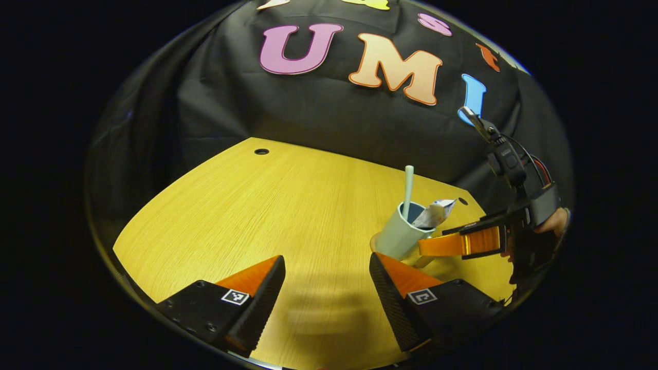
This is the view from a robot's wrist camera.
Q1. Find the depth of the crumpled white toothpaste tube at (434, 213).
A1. 18.9 cm

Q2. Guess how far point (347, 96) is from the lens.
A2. 49.2 cm

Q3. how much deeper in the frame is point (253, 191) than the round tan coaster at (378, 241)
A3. 7.0 cm

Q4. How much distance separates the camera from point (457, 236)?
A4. 14.4 cm

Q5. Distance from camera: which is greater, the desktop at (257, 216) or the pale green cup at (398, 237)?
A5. the desktop

